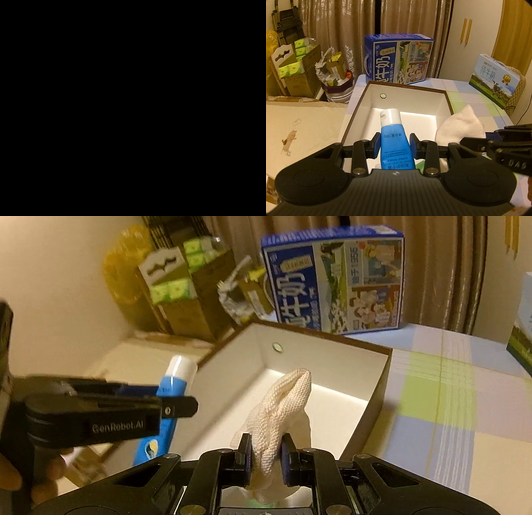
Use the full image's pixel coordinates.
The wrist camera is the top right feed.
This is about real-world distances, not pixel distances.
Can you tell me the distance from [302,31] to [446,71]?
196.8 cm

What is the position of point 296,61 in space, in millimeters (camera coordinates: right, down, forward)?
(-1001, -444, 875)

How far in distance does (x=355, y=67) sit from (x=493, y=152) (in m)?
1.682

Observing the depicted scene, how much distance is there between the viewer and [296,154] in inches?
19.77

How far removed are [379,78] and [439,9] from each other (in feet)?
3.851

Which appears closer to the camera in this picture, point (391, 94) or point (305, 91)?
point (391, 94)

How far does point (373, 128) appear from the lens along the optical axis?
38.6 cm

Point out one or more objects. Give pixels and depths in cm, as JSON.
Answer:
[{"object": "blue milk carton", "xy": [399, 58], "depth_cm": 45.4}, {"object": "blue hand cream tube", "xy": [394, 141], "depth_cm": 13.2}, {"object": "open white box", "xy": [409, 96], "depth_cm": 39.7}]

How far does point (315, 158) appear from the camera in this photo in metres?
0.063

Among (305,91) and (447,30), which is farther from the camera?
(447,30)

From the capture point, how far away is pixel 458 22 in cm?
90.3

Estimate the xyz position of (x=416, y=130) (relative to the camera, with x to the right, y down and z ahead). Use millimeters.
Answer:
(67, 80, 393)

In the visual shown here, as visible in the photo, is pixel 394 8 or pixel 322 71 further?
pixel 394 8

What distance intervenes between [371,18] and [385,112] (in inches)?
52.18

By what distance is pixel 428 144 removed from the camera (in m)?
0.095

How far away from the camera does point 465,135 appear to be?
5.83 inches

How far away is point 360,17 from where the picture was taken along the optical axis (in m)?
1.062

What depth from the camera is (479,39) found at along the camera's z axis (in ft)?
2.124
